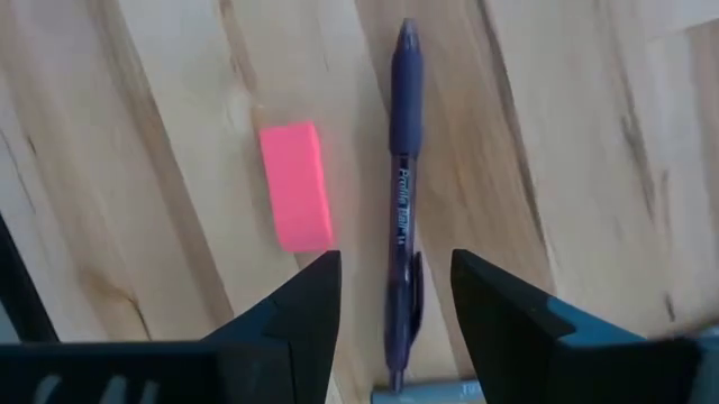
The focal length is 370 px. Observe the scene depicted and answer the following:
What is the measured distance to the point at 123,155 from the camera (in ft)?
0.496

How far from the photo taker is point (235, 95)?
5.52 inches

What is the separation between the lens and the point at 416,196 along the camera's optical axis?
139mm

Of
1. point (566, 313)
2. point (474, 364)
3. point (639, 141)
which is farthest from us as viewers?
point (639, 141)

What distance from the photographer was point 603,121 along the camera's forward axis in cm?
12.5

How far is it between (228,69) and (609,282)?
165 mm

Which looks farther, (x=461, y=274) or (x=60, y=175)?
(x=60, y=175)

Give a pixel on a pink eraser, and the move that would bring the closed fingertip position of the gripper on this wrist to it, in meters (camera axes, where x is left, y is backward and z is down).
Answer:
(297,184), offset (0.037, -0.029, -0.025)

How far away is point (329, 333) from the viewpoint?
0.277 feet

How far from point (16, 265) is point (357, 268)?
6.42 inches

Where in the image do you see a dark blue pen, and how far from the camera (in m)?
[401,202], 0.134 m

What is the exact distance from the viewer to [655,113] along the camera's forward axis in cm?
12.3

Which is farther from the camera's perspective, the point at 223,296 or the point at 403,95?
the point at 223,296

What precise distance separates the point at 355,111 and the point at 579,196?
87 mm

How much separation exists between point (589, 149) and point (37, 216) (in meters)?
0.232

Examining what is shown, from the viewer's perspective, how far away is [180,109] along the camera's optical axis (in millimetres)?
144

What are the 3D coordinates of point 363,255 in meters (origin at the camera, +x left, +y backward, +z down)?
(0.002, -0.147, 0.021)

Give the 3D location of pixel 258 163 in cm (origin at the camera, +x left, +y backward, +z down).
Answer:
(4.3, -14.4, -1.6)

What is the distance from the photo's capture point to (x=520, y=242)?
13.7 centimetres
